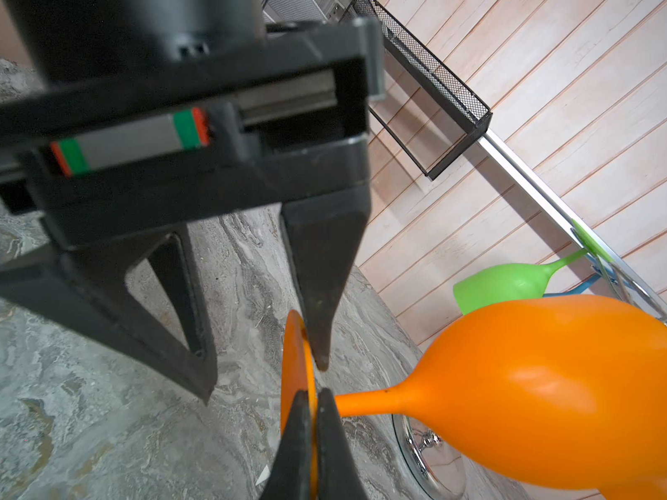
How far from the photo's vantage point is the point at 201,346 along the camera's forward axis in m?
0.114

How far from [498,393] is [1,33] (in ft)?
2.206

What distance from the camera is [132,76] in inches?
1.81

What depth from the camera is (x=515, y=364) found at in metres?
0.120

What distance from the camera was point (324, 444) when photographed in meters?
0.070

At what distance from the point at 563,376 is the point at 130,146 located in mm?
158

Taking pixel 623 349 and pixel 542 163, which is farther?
pixel 542 163

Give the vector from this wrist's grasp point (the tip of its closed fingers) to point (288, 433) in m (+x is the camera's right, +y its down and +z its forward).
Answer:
(-0.003, -0.004, -0.022)

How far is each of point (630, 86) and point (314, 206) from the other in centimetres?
73.9

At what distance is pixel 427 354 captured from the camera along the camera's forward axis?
14.0cm

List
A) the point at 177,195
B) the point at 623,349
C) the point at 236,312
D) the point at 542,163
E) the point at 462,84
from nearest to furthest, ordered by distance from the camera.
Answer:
the point at 177,195
the point at 623,349
the point at 236,312
the point at 462,84
the point at 542,163

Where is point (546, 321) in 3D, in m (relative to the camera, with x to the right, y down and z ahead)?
(0.095, 0.030, 0.135)

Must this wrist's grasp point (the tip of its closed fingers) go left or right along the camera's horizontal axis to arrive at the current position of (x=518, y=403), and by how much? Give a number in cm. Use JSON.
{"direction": "right", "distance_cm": 8.0}

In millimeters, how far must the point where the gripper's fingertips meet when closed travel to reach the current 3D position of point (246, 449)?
220

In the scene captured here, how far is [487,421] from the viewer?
0.118 meters

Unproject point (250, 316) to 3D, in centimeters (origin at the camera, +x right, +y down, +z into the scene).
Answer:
(-11.1, 8.1, 35.9)

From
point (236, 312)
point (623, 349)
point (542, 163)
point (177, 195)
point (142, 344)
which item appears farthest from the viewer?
point (542, 163)

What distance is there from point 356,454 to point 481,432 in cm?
28.6

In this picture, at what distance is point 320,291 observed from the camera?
0.079 m

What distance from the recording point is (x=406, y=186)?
2.235 ft

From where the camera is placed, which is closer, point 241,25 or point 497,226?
point 241,25

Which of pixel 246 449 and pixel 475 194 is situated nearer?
pixel 246 449

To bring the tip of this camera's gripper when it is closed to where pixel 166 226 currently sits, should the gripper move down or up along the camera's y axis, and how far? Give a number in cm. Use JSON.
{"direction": "up", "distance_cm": 5.4}

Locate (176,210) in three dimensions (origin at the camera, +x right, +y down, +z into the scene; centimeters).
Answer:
(-3.3, -0.8, 5.6)

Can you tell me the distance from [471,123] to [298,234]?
1.703 ft

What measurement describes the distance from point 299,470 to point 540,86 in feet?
2.398

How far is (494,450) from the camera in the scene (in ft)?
0.392
